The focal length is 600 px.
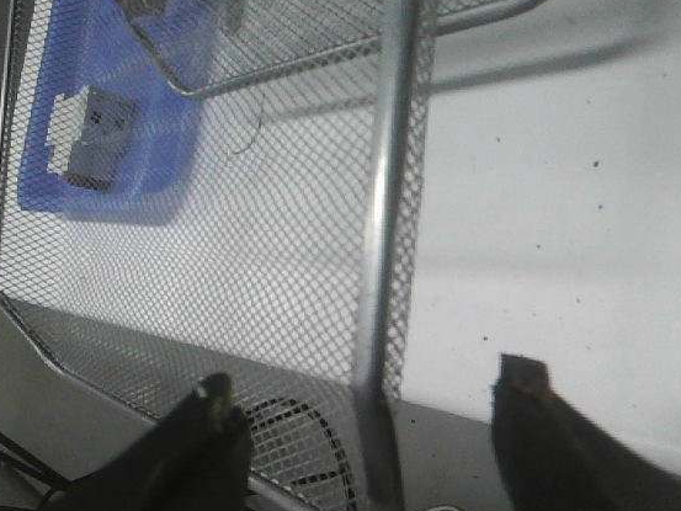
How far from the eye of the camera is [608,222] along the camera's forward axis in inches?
7.73

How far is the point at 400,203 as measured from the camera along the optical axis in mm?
99

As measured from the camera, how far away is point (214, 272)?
0.360m

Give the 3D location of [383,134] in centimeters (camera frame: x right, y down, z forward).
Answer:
(0.7, -2.0, 9.8)

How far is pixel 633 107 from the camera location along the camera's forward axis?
197mm

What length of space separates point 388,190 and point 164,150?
331mm

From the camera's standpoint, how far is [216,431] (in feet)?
0.319

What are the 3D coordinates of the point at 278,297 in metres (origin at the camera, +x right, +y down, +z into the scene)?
(-0.032, 0.022, 0.313)

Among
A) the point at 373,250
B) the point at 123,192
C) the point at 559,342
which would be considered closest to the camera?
the point at 373,250

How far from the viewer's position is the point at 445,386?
0.232m

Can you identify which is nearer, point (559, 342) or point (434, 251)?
point (559, 342)

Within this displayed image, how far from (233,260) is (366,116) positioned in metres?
0.118

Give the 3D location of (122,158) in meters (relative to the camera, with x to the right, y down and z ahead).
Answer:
(-0.165, -0.074, 0.465)

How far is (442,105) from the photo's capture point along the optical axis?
0.254m

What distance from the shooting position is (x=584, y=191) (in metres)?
0.204

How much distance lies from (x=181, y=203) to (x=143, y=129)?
0.082 m

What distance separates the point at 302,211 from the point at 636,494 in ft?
0.827

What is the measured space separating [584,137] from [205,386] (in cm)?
16.0

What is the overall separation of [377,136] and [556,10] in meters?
0.161

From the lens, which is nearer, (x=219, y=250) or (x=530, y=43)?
(x=530, y=43)

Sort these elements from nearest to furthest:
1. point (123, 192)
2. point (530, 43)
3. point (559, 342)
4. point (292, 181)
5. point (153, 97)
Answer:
point (559, 342), point (530, 43), point (292, 181), point (123, 192), point (153, 97)

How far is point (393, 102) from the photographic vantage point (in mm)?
97

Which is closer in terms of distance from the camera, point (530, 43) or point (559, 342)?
point (559, 342)
